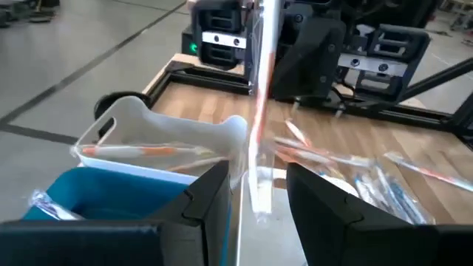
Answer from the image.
**Question:** In a straight line, how far is the teal bin seen at (106, 195) from the fingertips in m? Answer in a sentence.
**Answer:** The straight-line distance between the gripper tips and the teal bin seen at (106, 195) is 0.254 m.

